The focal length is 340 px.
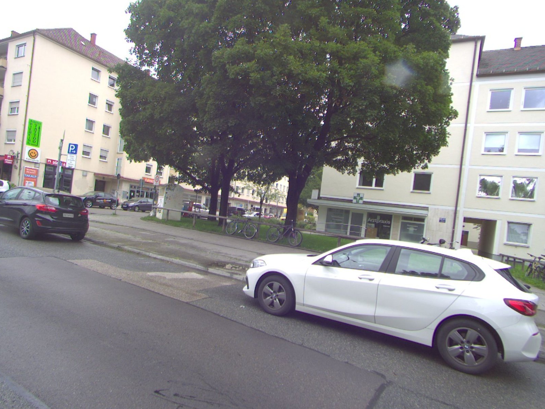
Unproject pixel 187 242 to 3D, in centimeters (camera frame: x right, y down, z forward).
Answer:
(-314, 136, 1215)

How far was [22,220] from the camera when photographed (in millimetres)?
9296

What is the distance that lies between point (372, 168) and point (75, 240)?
47.0ft

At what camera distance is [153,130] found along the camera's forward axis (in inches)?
647

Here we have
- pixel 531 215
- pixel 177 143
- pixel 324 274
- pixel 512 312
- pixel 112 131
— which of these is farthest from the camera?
pixel 112 131

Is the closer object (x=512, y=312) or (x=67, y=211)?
(x=512, y=312)

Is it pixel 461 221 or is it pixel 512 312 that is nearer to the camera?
pixel 512 312

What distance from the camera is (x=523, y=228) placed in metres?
23.6

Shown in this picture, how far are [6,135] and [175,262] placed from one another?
34280 millimetres

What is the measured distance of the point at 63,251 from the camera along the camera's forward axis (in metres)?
8.11

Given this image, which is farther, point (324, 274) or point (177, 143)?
point (177, 143)

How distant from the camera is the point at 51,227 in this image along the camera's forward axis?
9.16 meters

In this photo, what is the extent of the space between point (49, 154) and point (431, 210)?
1382 inches

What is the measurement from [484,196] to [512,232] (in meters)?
2.84

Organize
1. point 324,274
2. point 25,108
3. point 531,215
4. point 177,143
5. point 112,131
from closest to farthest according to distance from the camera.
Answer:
point 324,274 → point 177,143 → point 531,215 → point 25,108 → point 112,131

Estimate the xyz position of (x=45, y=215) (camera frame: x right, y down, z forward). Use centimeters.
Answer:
(-635, 30, 906)

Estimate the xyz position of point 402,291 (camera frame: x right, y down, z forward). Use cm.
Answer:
(175, 114, 460)

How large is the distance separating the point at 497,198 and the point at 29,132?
39.4m

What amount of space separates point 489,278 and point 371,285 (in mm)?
1428

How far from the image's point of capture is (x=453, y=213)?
2512cm

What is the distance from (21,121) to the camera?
30964mm

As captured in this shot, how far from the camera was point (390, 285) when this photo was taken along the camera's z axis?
4687 millimetres

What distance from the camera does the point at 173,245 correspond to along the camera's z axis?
1143 centimetres
